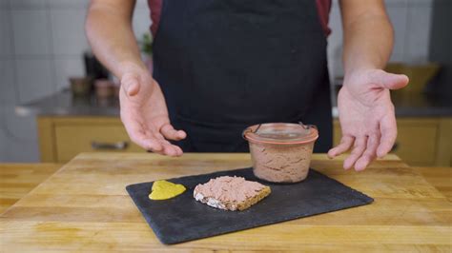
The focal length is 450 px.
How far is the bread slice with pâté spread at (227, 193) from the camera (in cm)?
69.5
